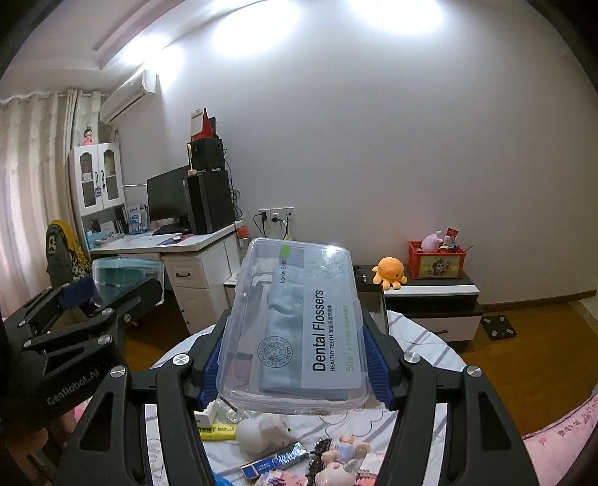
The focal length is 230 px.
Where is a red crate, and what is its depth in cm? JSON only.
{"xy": [434, 260], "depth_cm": 107.8}
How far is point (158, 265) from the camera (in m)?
0.14
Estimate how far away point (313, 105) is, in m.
1.17
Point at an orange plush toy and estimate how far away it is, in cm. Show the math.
Location: (391, 272)
Edges: (389, 256), (390, 289)
Apparent size = sqrt((390 - 389)^2 + (289 - 256)^2) = 33 px
Real size: about 16.5 cm
Depth = focal length * real size / apparent size = 230 * 16.5 / 33 = 115.0 cm
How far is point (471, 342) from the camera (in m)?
1.02
